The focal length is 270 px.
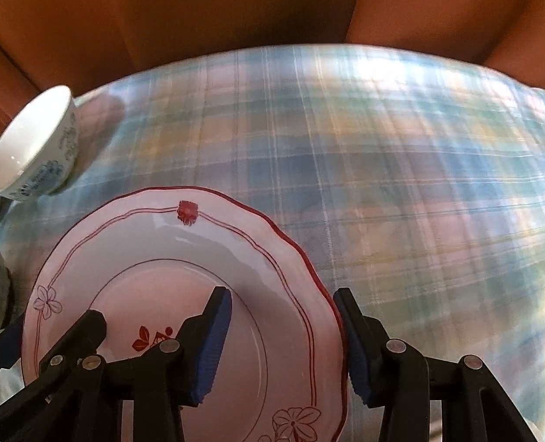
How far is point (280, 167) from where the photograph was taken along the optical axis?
0.659 feet

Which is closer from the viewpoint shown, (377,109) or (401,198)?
(401,198)

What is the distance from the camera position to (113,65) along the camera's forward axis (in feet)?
0.839

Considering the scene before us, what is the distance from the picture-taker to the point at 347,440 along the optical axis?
11.8 centimetres

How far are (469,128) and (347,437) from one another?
0.979 feet

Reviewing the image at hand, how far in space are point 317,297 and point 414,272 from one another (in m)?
0.104

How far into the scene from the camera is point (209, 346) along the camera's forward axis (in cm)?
7.8

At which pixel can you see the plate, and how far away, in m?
[160,251], 0.129 m

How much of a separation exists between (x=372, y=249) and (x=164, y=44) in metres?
0.311

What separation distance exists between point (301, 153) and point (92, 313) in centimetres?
18.0

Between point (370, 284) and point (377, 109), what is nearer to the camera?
point (370, 284)

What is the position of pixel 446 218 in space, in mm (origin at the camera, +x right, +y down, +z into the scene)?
(134, -3, 177)

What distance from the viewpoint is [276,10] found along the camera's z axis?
0.754ft

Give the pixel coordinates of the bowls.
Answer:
[31, 142]

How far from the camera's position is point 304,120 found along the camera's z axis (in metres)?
0.221

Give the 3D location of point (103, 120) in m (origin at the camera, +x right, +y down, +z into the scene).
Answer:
(-0.187, -0.111, 0.241)

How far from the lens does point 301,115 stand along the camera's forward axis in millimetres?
224

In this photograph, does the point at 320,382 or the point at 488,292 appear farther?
the point at 488,292

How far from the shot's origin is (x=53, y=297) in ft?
0.361
